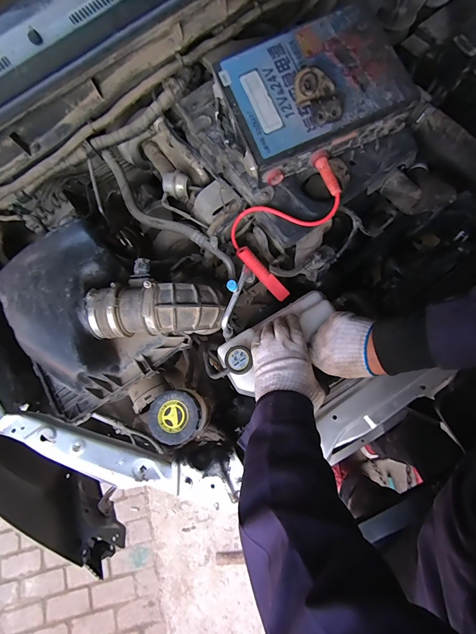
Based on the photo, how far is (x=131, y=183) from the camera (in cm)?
90.9

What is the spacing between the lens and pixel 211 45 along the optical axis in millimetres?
609

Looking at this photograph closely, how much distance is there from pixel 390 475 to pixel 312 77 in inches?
53.94

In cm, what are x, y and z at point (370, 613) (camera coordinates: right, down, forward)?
(8.6, 19.2, 19.5)

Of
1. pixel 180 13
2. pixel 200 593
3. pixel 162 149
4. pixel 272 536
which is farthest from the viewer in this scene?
pixel 200 593

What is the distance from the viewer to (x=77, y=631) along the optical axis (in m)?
1.302

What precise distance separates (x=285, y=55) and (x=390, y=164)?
26.8cm

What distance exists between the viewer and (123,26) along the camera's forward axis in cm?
50.4

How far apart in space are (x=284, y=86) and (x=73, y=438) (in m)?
0.692

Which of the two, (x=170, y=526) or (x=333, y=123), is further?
(x=170, y=526)

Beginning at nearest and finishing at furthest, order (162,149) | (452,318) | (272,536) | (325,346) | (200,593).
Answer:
(272,536), (452,318), (325,346), (162,149), (200,593)

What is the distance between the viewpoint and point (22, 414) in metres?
0.523

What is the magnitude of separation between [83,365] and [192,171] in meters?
0.478

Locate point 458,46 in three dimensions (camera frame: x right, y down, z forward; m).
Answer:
(0.437, -0.536, 0.597)

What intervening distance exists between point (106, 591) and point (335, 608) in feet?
5.492

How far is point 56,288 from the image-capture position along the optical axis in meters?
0.513

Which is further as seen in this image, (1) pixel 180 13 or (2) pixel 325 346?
(1) pixel 180 13

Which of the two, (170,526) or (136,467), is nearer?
(136,467)

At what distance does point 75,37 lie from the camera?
0.516m

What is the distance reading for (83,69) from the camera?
1.690 ft

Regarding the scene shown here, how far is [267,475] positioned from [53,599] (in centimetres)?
170.6

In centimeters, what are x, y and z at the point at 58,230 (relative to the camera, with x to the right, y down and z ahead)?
(-33.6, -16.1, 56.4)

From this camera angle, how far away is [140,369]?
56.2cm
